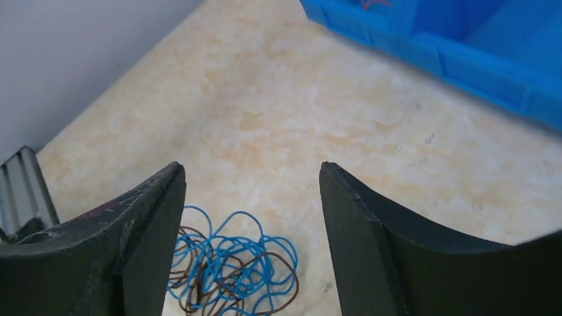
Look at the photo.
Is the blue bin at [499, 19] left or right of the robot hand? right
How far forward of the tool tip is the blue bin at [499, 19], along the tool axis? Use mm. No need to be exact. 212
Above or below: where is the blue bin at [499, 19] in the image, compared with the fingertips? above
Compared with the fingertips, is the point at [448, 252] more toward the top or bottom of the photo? bottom
